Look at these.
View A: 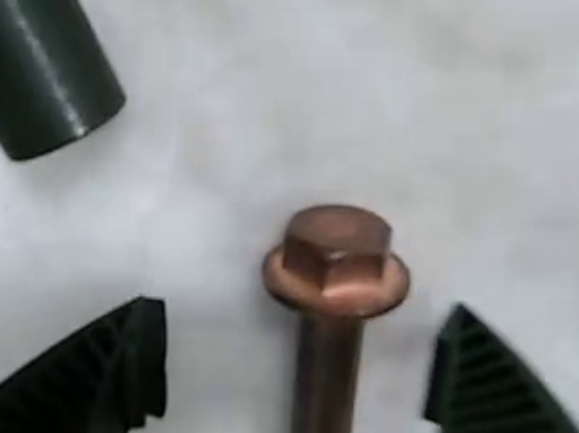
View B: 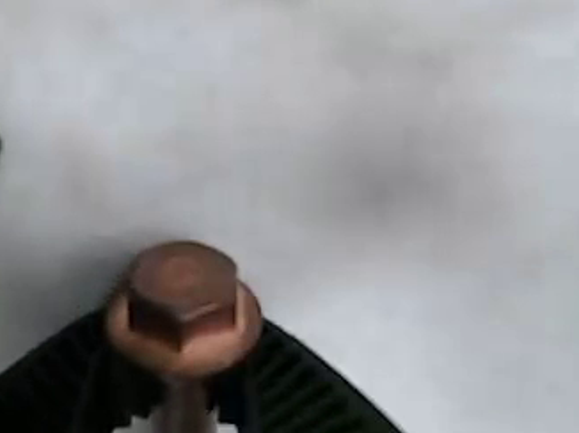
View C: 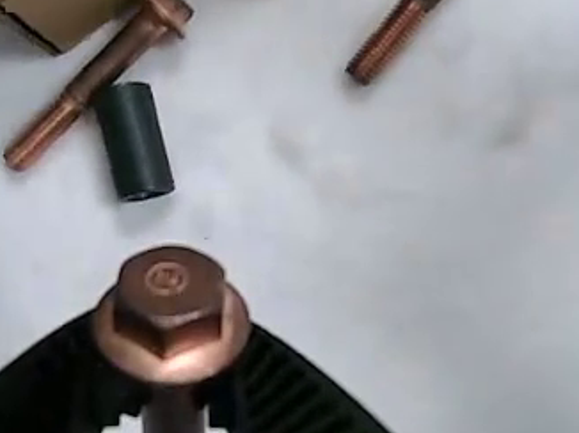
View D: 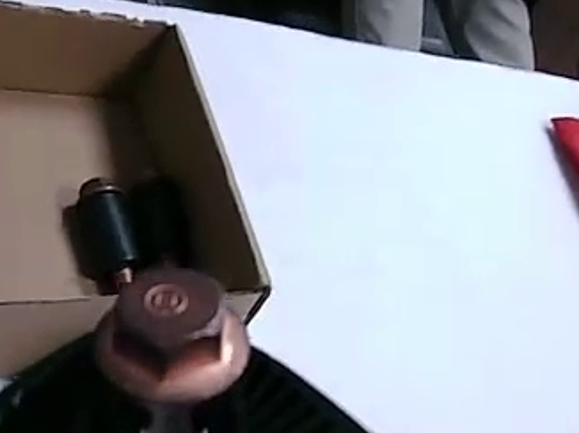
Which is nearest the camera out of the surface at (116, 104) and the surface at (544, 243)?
The surface at (116, 104)
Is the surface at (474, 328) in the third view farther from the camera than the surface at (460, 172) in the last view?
No
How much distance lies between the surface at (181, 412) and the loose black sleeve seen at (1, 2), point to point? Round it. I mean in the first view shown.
Approximately 7 cm
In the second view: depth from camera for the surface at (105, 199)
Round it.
Approximately 10 cm
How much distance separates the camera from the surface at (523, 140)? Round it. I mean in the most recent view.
Approximately 53 cm
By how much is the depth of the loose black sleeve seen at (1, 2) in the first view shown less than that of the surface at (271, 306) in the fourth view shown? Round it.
27 cm
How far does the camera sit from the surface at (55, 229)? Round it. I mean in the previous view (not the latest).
Approximately 25 cm
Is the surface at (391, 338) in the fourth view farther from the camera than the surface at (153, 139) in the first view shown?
Yes
